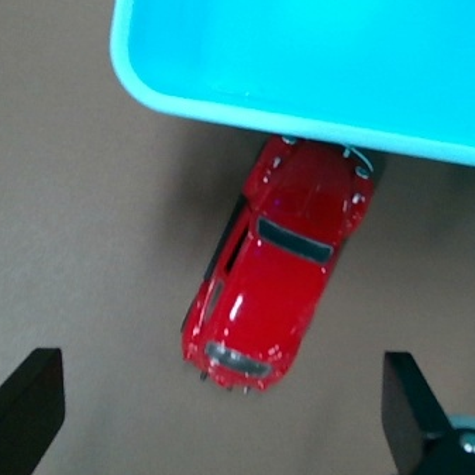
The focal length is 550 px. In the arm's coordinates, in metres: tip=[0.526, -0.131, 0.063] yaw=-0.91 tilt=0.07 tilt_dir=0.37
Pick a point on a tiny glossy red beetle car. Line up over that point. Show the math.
Tiny glossy red beetle car: at (282, 278)
Going straight down, the gripper lands at: (232, 320)
Gap right in the picture ≈ 0.019 m
Gap up in the picture ≈ 0.015 m
Picture right, in the arm's axes = (cos(yaw), sin(yaw)) = (cos(-0.91), sin(-0.91)) = (0.614, -0.790)
Picture up, in the arm's axes = (-sin(yaw), cos(yaw)) = (0.790, 0.614)
Move = gap right × picture right + gap up × picture up = 0.019 × (0.614, -0.790) + 0.015 × (0.790, 0.614) = (0.024, -0.006) m
Target = tip + move = (0.526, -0.131) + (0.024, -0.006) = (0.550, -0.137) m
Length of the move = √(0.024² + (-0.006)²) = 0.025 m
Lined up before the move (within 0.02 m)? 0.025 ≥ 0.02, so no
